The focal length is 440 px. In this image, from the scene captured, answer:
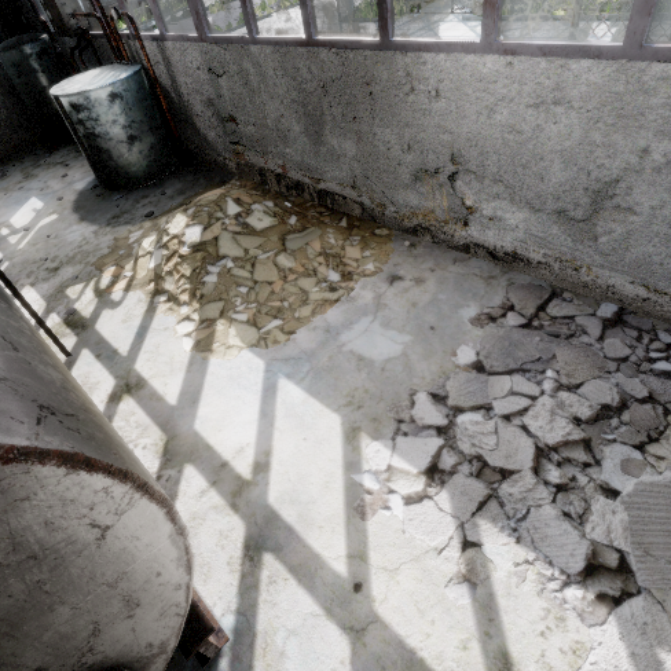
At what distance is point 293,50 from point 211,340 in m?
4.34

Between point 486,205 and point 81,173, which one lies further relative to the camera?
point 81,173

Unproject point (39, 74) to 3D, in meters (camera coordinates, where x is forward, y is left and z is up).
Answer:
(11.28, 8.22, 7.23)

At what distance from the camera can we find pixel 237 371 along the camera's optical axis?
216 inches

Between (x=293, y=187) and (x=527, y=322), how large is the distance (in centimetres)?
495

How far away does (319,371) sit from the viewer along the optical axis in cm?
531

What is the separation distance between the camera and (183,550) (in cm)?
264

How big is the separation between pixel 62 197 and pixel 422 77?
8951 millimetres

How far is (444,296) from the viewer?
19.3 feet

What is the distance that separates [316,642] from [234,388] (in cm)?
270

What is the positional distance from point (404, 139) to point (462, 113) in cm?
94

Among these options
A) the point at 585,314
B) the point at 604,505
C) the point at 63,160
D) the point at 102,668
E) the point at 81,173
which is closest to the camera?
the point at 102,668

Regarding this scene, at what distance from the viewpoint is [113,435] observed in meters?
2.47

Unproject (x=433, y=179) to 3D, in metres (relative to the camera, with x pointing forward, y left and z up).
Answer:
(5.95, -1.32, 2.13)

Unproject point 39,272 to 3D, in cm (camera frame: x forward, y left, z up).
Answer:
(778, 551, 117)

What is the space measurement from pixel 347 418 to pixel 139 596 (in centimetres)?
268

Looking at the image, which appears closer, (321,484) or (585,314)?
(321,484)

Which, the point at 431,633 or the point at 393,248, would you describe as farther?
the point at 393,248

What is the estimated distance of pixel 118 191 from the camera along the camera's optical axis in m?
9.71

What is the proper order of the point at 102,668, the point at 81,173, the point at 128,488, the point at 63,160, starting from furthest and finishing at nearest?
the point at 63,160
the point at 81,173
the point at 102,668
the point at 128,488

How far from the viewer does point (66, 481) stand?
5.95ft

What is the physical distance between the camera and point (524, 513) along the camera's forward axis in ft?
12.9

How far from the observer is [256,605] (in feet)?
12.2
